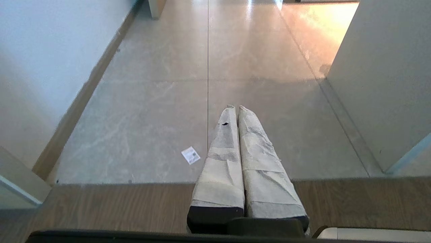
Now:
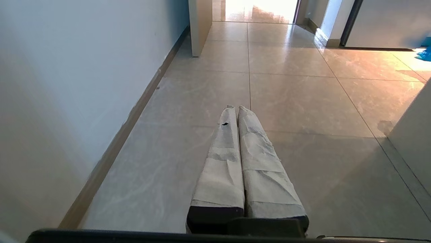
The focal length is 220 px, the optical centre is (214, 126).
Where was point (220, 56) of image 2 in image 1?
[179, 17]
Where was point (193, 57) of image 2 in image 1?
[153, 19]
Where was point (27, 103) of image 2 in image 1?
out of view
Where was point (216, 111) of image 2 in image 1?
[176, 67]
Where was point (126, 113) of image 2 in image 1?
[86, 72]
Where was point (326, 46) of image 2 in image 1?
[283, 1]
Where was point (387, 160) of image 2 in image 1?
[323, 95]
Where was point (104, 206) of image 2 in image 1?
[75, 152]
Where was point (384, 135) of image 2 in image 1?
[324, 76]
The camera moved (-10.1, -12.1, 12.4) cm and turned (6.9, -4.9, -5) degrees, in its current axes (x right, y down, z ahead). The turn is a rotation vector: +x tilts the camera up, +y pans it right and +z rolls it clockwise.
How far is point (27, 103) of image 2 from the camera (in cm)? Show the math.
Match in image 1: out of view, so can't triangulate
Depth by eye ≈ 54.4 cm
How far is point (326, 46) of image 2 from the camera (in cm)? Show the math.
Match in image 1: (283, 1)
Lens distortion: small
With the camera's turn undone = (283, 1) rotated by (-6.9, 4.9, 5) degrees = (309, 38)
Shift in x = 309 − 326 = -17 px
Pixels from centre = 309 − 214 = 95 px
Depth = (focal length × move right − pixels from centre × move ahead) / shift = (220 × (-10.1) − 95 × 12.4) / (-17) = (-2222 − 1178) / (-17) = -3400 / (-17) = 200.0 cm
